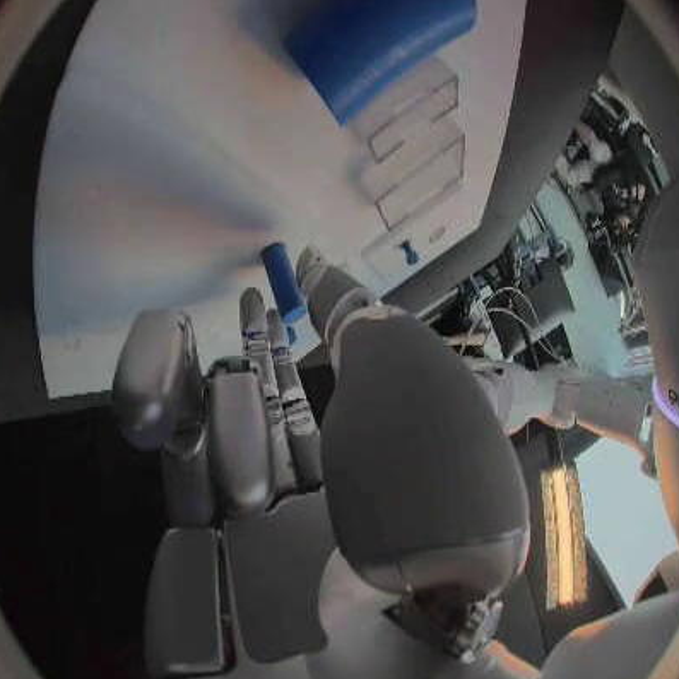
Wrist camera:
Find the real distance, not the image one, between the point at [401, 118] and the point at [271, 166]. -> I get 2.6 inches.
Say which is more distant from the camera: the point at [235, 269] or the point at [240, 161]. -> That's the point at [235, 269].
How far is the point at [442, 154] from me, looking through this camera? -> Maybe 4.6 inches.
